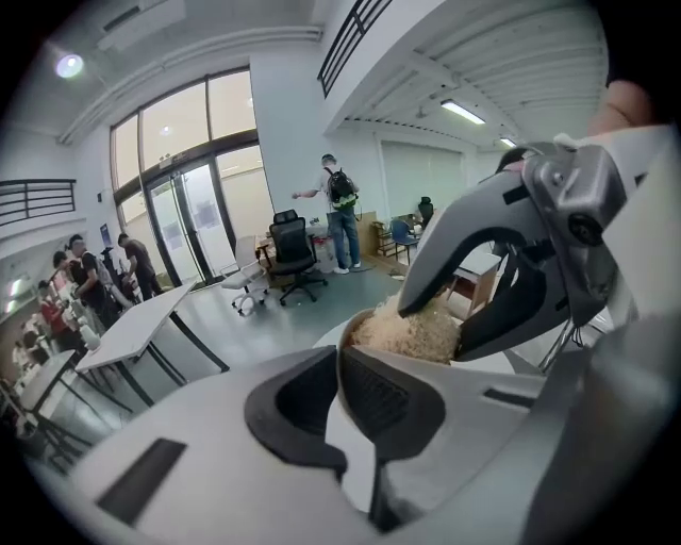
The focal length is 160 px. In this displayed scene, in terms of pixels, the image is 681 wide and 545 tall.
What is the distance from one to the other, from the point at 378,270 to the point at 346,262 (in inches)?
19.24

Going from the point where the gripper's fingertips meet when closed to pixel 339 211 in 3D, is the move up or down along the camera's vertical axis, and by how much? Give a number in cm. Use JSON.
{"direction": "up", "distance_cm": 82.2}

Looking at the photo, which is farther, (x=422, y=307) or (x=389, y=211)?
(x=389, y=211)

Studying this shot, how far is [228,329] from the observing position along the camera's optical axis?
1526mm

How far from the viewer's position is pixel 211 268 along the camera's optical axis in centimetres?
271.8

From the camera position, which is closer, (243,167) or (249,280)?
(249,280)

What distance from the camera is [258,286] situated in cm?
235.7

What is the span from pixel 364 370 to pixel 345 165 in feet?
11.289

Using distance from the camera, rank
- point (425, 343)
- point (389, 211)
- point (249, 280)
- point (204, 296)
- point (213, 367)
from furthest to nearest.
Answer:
1. point (389, 211)
2. point (204, 296)
3. point (249, 280)
4. point (213, 367)
5. point (425, 343)

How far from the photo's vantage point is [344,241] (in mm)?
2381

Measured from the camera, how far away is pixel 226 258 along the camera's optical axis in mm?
2806

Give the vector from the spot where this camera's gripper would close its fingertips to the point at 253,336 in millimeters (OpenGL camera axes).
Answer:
(-840, -614, -1281)

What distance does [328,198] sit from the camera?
1.930 meters

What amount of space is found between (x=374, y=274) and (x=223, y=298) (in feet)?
7.720

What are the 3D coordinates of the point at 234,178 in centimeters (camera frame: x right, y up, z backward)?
(-193.6, 169.2, -243.0)

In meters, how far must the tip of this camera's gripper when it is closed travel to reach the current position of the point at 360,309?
1.510

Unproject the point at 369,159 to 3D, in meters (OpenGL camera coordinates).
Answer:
(0.653, 2.317, -2.945)

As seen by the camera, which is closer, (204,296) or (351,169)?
(204,296)

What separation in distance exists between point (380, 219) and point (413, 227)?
1013 millimetres

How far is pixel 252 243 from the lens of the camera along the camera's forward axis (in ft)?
6.143

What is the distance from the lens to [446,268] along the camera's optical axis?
8.7 centimetres

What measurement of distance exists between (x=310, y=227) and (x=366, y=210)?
1.478 metres

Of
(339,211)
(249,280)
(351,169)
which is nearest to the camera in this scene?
(249,280)

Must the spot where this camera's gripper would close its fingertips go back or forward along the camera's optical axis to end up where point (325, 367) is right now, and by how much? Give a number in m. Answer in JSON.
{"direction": "back", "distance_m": 0.021}

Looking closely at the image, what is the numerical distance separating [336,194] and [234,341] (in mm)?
1961

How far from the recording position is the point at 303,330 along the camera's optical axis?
1402 mm

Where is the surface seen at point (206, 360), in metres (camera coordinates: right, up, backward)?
(-1.230, -0.855, -1.118)
